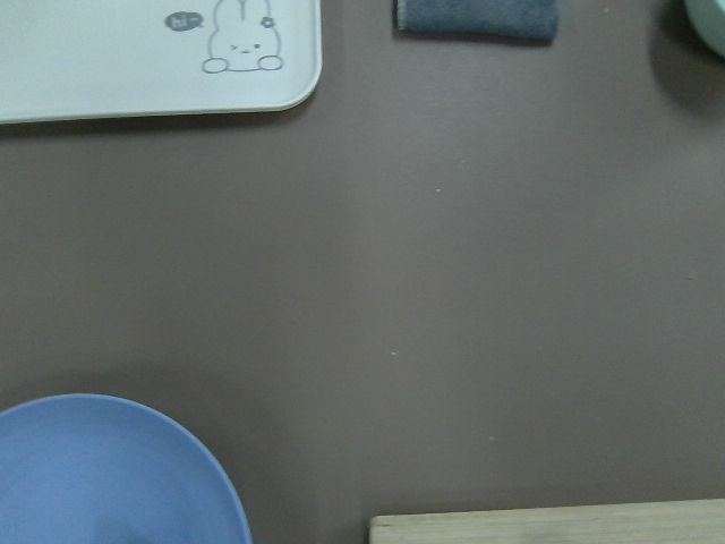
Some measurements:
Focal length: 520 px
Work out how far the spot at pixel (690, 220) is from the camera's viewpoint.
377 millimeters

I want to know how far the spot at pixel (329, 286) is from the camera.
367 millimeters

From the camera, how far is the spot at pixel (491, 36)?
400 millimeters

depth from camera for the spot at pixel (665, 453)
351 millimeters

